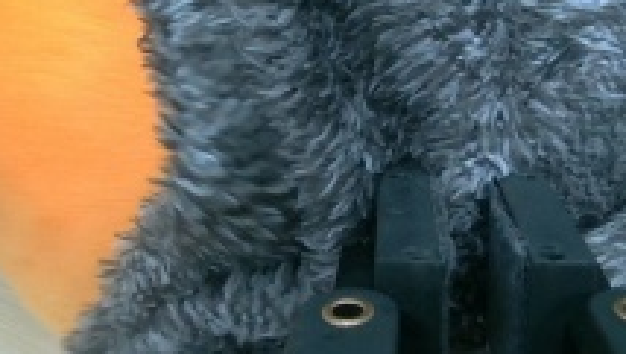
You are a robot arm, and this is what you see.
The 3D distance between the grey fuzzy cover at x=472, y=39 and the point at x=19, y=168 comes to 3.9 in.
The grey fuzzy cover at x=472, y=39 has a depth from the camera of 4.1 in.
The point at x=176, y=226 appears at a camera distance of 3.8 in.
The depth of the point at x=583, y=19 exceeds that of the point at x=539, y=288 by 1.3 in.
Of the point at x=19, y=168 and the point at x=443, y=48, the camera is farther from the point at x=19, y=168.
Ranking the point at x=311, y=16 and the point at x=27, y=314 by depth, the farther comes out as the point at x=27, y=314.
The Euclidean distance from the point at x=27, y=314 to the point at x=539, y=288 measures 6.9 in.
